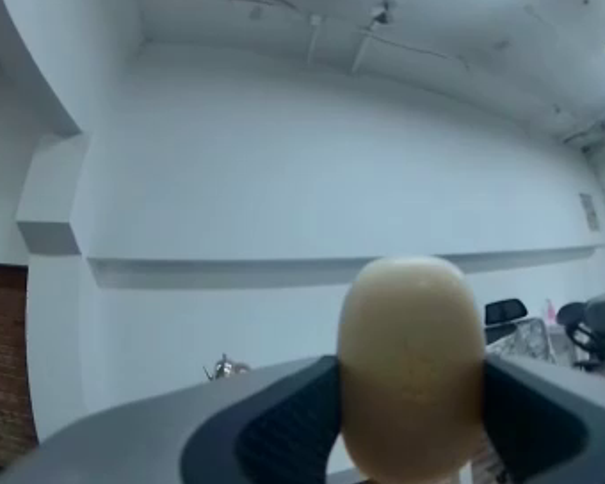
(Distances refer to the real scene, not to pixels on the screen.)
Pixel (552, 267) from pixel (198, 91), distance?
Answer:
3.39 metres
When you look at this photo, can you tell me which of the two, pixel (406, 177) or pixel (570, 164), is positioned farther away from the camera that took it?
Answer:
pixel (570, 164)
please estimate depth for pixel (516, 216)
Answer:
1.80 metres
